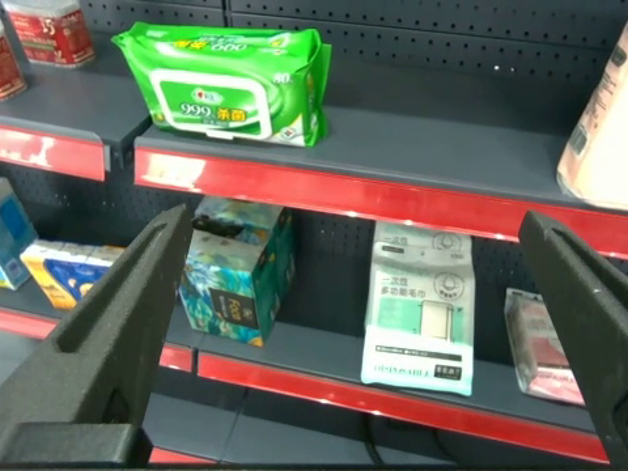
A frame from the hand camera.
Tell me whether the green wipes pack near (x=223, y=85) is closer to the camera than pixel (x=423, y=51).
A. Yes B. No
A
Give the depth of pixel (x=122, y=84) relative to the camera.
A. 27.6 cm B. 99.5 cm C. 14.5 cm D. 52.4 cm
D
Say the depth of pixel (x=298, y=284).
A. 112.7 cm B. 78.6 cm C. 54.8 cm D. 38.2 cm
B
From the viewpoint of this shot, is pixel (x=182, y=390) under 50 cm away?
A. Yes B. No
B
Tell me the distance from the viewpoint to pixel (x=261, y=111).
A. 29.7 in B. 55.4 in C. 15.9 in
C
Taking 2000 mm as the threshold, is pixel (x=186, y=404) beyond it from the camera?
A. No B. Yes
A
